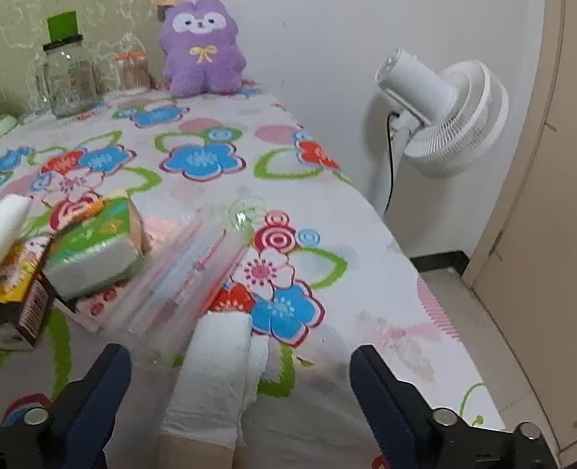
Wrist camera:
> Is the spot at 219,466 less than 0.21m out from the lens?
yes
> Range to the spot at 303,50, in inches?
Its depth is about 25in.
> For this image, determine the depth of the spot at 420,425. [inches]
3in.
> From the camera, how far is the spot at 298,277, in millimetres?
About 190mm.
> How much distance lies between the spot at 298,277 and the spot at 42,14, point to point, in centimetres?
~70cm
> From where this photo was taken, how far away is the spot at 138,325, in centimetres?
The depth is 13cm.
